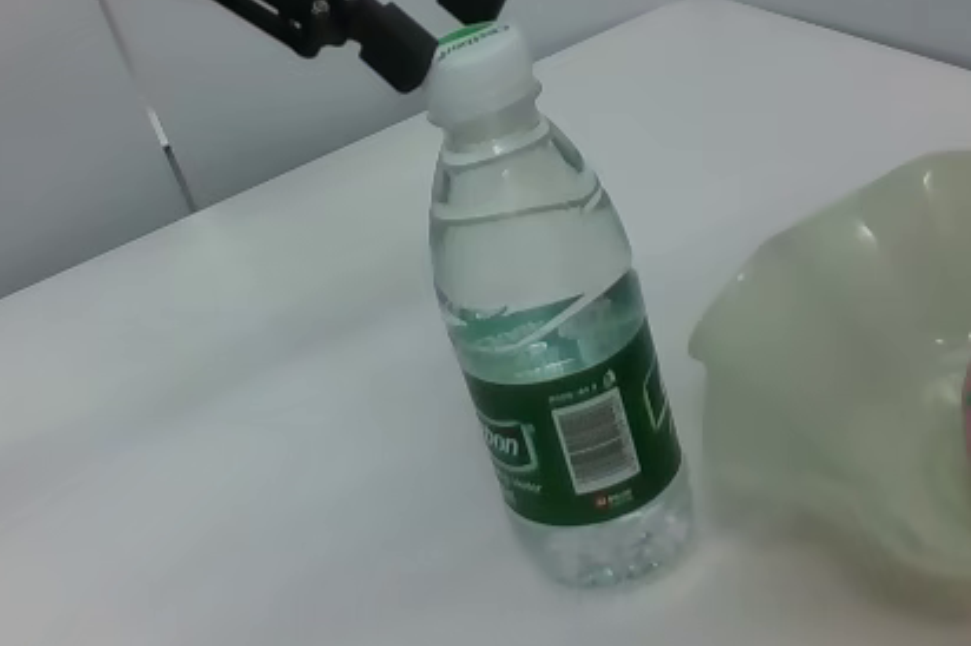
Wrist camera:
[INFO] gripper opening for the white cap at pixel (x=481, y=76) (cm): 3
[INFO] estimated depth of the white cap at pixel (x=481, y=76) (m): 0.38
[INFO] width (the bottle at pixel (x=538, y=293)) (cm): 6
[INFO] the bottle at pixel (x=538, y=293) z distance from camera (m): 0.40
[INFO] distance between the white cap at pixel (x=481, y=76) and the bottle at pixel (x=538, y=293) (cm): 6
